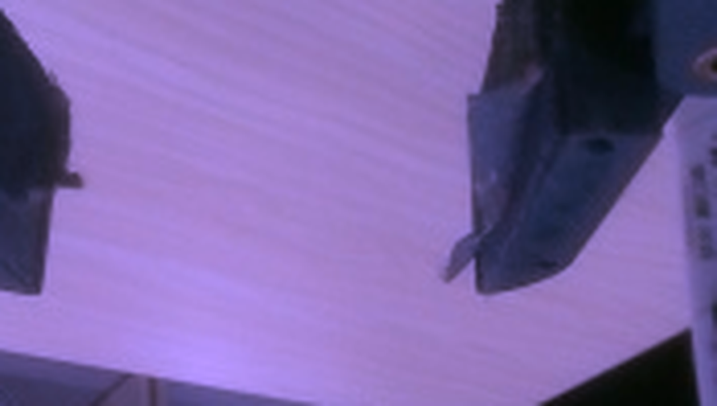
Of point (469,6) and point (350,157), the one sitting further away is point (350,157).
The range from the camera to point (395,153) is 39.5 cm.
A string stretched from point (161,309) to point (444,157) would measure 17.6 cm.
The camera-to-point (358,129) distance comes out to 37.8 cm.
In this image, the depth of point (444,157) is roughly 40.4 cm.
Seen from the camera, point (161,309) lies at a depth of 47.1 cm.
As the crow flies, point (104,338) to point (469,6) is 27.9 cm.
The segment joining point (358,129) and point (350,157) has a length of 2.0 cm.
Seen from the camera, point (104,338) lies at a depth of 48.7 cm.
